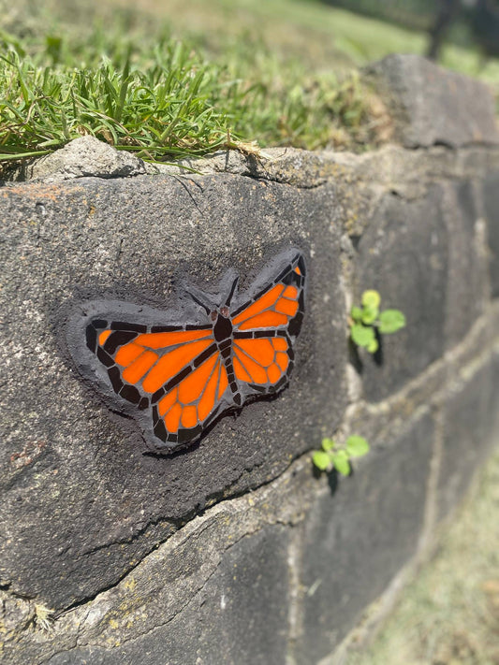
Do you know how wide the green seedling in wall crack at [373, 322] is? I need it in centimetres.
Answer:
Probably around 5.3 centimetres.
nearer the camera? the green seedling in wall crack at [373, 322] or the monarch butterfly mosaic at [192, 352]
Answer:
Should be the monarch butterfly mosaic.
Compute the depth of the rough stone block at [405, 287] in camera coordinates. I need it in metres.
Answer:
Depth: 0.811 metres.
